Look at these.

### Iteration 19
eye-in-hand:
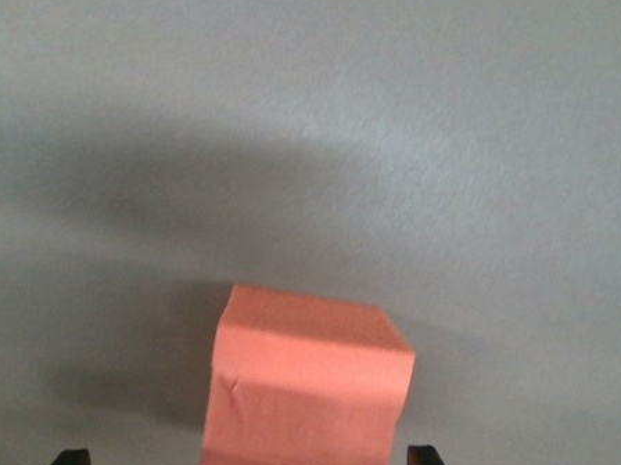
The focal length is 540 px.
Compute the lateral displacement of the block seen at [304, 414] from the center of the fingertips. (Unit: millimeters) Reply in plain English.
Roughly 16 millimeters right.

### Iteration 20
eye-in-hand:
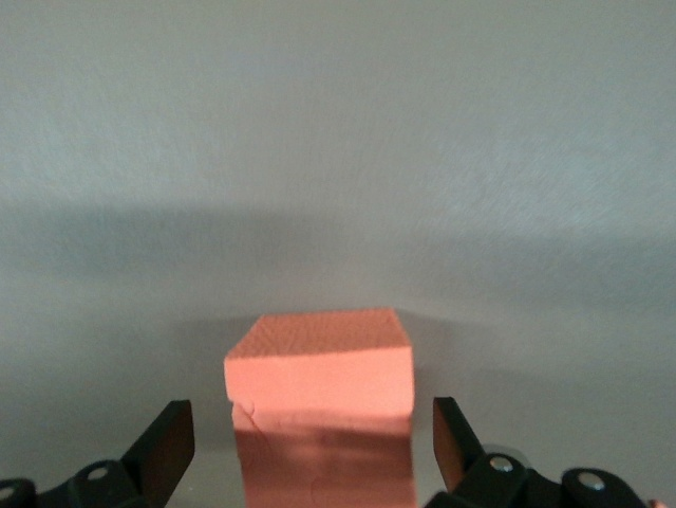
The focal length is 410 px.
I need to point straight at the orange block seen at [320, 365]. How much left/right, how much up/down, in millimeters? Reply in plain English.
4 millimeters right and 29 millimeters up in the end effector's frame.
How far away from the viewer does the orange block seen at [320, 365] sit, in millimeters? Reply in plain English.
129 millimeters.
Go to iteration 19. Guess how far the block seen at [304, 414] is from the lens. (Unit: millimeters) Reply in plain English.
Somewhere near 156 millimeters.
